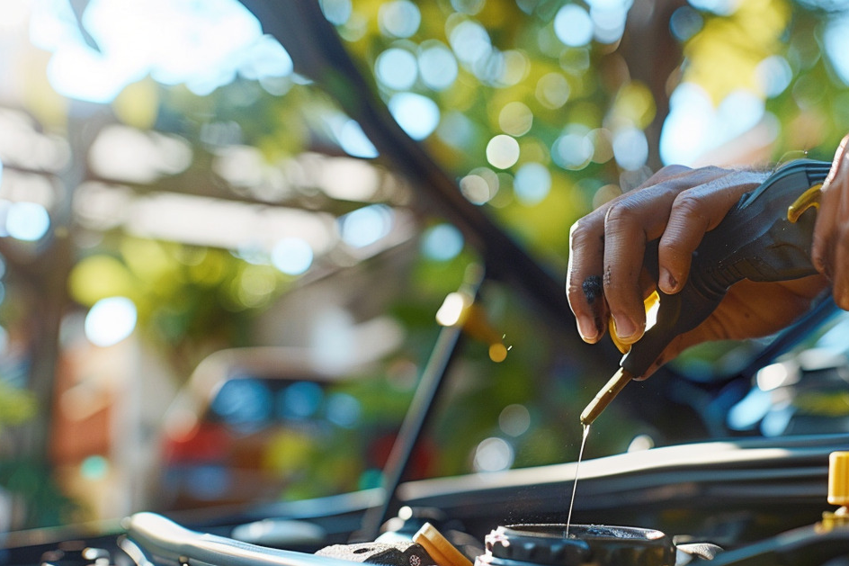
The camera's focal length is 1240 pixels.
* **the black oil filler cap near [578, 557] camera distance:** 659 mm
